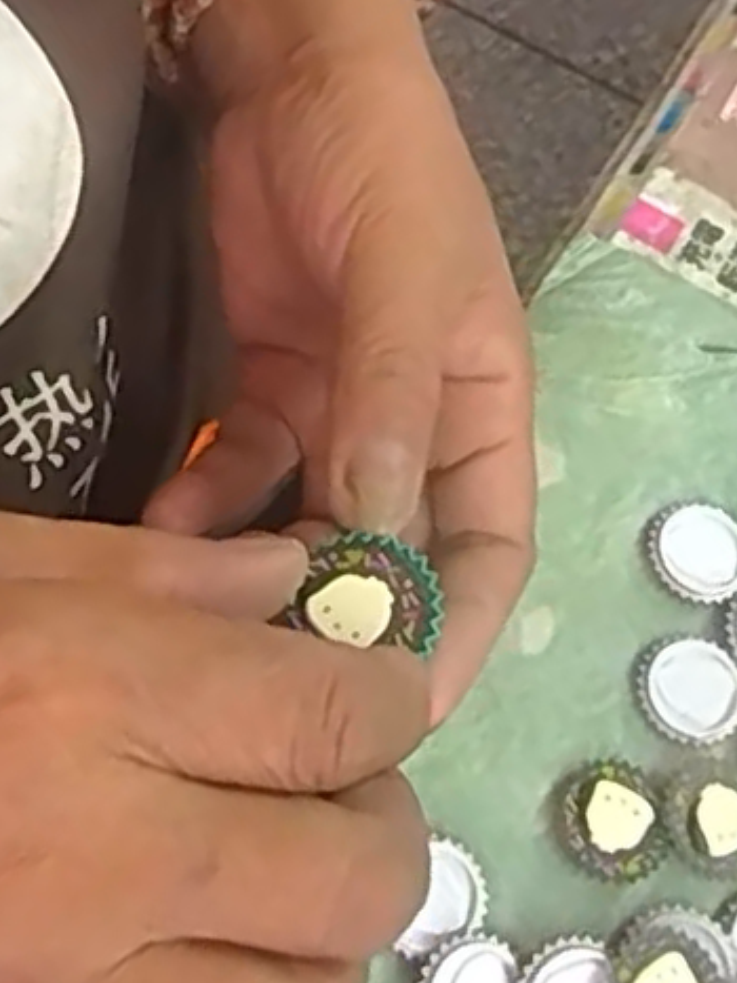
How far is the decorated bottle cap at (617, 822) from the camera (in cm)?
30.5
